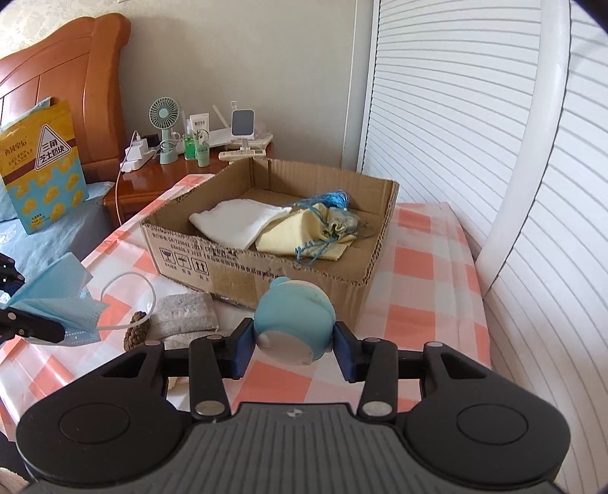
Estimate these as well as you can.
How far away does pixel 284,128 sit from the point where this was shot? About 97.4 cm.
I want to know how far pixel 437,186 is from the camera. I'd say 53.8 cm.
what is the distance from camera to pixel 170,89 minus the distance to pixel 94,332 by 64.5 cm
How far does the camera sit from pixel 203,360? Close to 8.0 cm.
